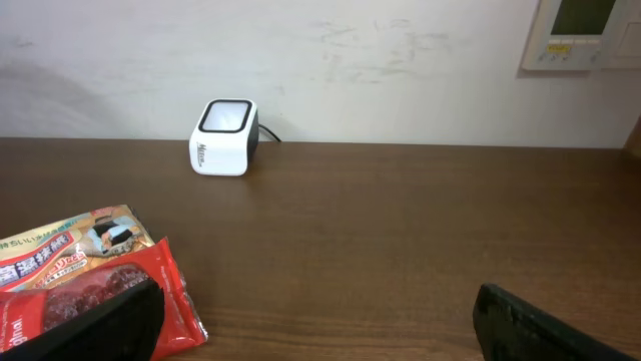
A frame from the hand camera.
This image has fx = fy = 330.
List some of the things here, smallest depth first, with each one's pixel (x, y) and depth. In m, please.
1. red snack package: [25, 315]; 0.230 m
2. beige food package: [49, 256]; 0.307 m
3. white cube device: [224, 140]; 0.487 m
4. white wall control panel: [566, 35]; 0.537 m

